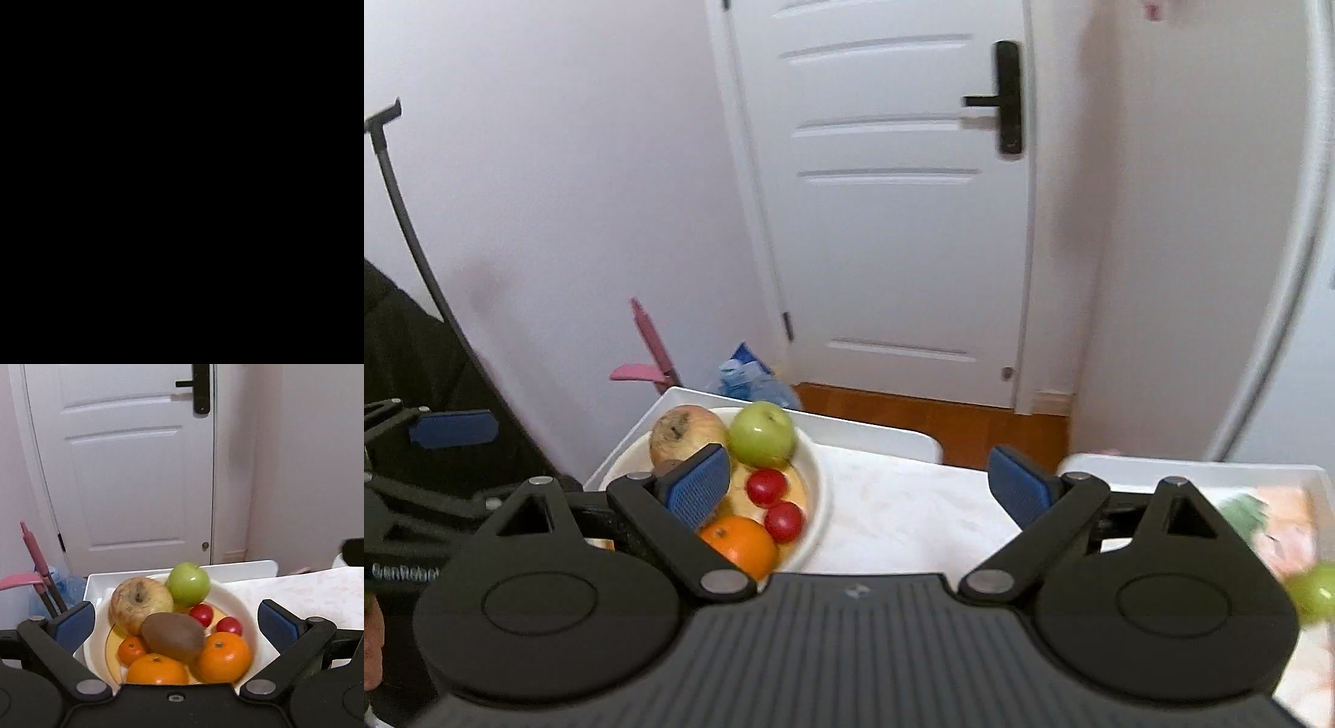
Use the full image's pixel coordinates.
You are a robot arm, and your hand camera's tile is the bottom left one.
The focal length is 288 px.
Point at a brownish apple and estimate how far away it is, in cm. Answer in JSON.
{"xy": [140, 604], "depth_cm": 30.1}
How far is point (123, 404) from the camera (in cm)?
103.3
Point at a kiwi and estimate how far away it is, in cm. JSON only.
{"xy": [173, 636], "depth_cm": 26.3}
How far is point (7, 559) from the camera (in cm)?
92.4
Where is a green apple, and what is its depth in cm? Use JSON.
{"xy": [189, 583], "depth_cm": 33.2}
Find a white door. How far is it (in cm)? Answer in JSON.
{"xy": [123, 426], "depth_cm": 108.6}
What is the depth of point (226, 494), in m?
1.307
